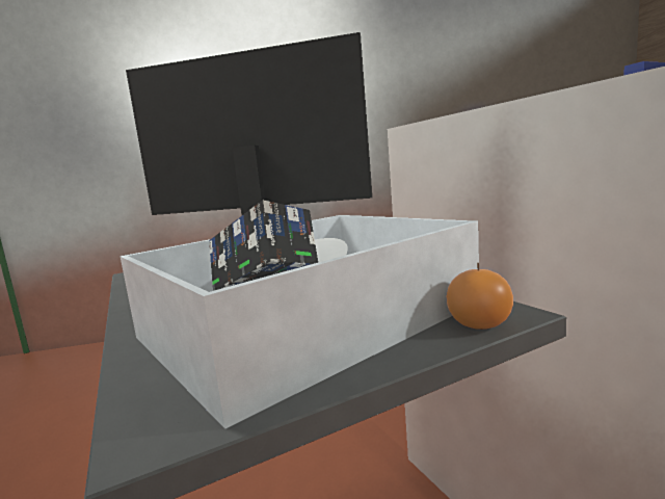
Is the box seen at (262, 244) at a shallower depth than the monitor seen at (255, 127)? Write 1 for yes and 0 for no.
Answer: 1
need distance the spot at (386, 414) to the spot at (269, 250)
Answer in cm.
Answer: About 171.2 cm.
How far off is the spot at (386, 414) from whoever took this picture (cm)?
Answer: About 190.1 cm.
